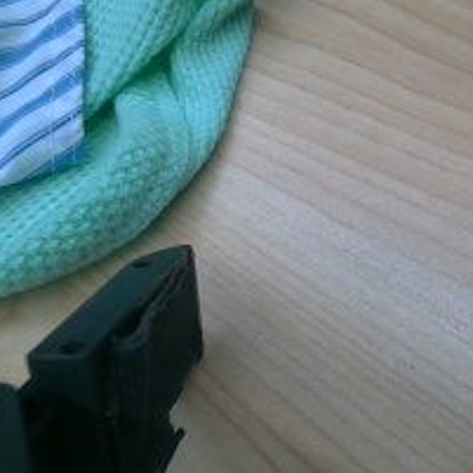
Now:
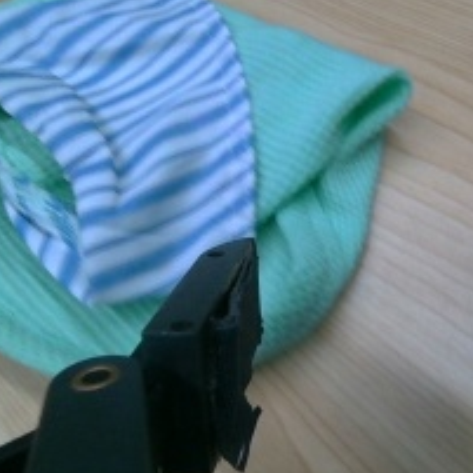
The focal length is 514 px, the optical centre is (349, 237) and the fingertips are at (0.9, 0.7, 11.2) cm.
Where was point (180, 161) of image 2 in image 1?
out of view
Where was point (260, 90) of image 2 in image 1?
out of view
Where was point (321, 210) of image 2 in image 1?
[172, 97]
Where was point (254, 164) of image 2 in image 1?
[84, 42]
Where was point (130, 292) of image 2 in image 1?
out of view
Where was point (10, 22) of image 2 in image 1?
out of view
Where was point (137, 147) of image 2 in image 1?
out of view
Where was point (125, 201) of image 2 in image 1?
out of view
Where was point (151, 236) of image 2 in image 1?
out of view
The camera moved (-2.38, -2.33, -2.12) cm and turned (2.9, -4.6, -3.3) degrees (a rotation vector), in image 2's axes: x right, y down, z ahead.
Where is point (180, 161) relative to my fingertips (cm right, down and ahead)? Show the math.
In image 1: out of view, so can't triangulate
Depth by eye ≈ 14.8 cm
Right of the camera = (x - centre x) × depth / focal length = (180 - 349) × 14.8 / 514 = -4.9 cm
Down from the camera = (y - centre y) × depth / focal length = (161 - 237) × 14.8 / 514 = -2.2 cm
From the fingertips = (right, down, depth) - fingertips = (-4.9, -2.2, 14.8) - (0.9, 0.7, 11.2) = (-5.8, -2.9, 3.6) cm
Between the fingers? no
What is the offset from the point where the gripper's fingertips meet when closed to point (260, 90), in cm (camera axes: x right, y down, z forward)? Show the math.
In image 1: out of view, so can't triangulate
Depth by eye ≈ 16.5 cm
Right of the camera = (x - centre x) × depth / focal length = (260 - 349) × 16.5 / 514 = -2.9 cm
Down from the camera = (y - centre y) × depth / focal length = (90 - 237) × 16.5 / 514 = -4.7 cm
From the fingertips = (right, down, depth) - fingertips = (-2.9, -4.7, 16.5) - (0.9, 0.7, 11.2) = (-3.8, -5.4, 5.3) cm
Between the fingers? no
